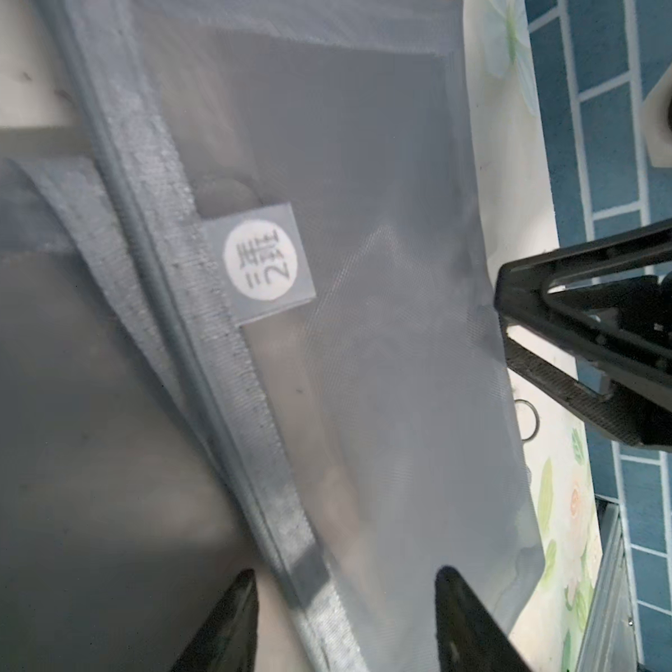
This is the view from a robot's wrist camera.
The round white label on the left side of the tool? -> Yes
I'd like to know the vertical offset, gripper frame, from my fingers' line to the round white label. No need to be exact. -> 6 cm up
